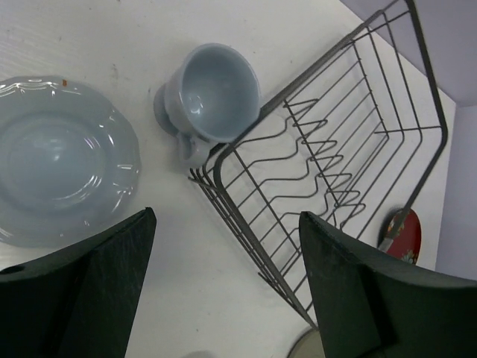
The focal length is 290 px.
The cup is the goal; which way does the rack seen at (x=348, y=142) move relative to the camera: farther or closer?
closer
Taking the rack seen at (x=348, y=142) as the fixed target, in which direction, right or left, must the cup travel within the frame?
right
